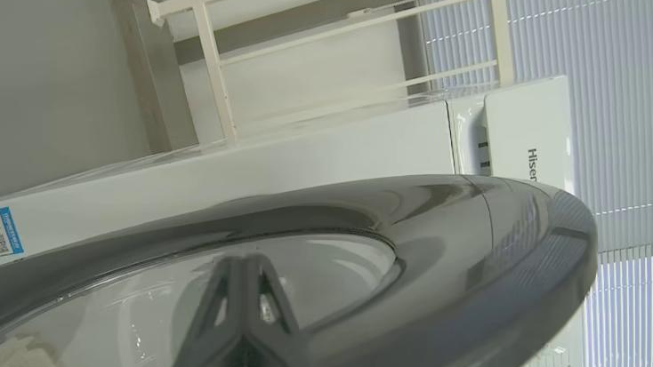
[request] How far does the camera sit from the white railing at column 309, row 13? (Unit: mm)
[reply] 1078 mm
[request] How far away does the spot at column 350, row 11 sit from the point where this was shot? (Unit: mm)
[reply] 1076 mm
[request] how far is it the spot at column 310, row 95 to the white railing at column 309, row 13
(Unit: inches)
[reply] 7.9 in
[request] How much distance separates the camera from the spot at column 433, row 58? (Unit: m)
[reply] 1.123 m
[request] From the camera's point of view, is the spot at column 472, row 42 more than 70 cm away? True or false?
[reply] True
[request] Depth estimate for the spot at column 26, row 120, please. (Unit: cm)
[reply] 65.5 cm
